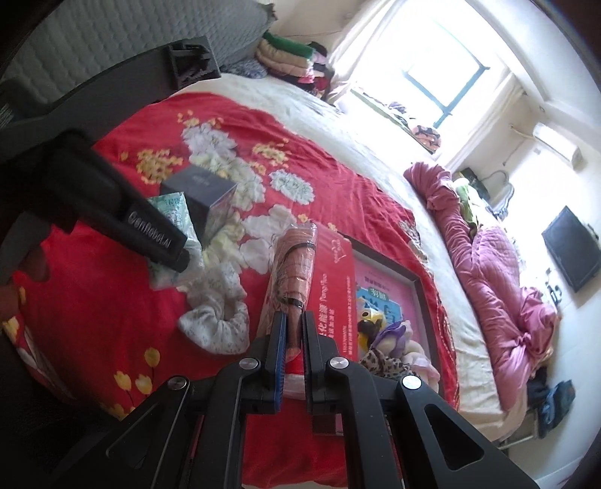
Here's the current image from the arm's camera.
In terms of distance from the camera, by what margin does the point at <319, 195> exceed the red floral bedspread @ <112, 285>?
about 31.3 cm
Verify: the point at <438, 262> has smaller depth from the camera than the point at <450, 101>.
yes
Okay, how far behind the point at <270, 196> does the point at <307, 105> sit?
about 73.2 cm
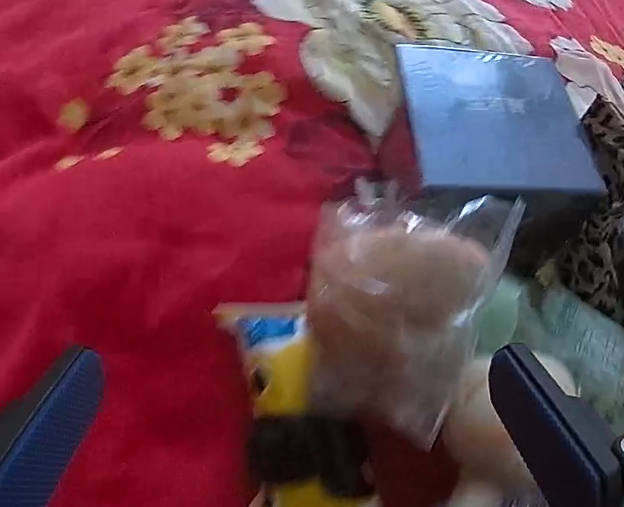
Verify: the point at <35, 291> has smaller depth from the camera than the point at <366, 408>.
no
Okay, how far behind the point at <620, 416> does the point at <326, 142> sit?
about 7.9 cm
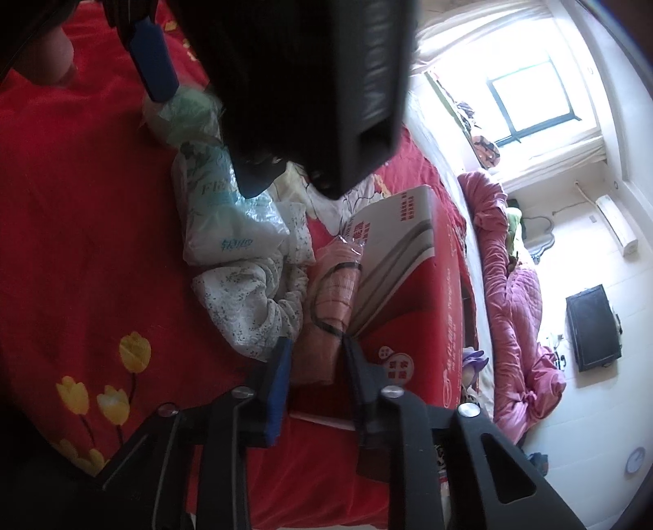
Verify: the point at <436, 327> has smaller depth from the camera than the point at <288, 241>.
yes
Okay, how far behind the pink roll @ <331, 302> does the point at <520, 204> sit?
about 235.9 cm
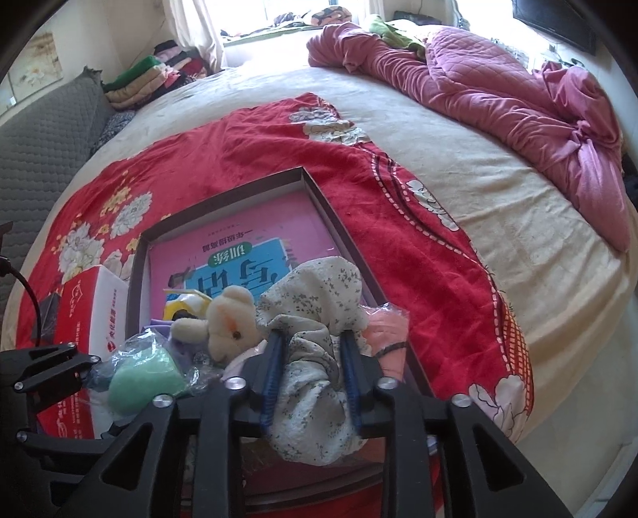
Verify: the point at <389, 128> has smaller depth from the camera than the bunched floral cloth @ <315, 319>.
no
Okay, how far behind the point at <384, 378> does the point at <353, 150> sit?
about 21.9 cm
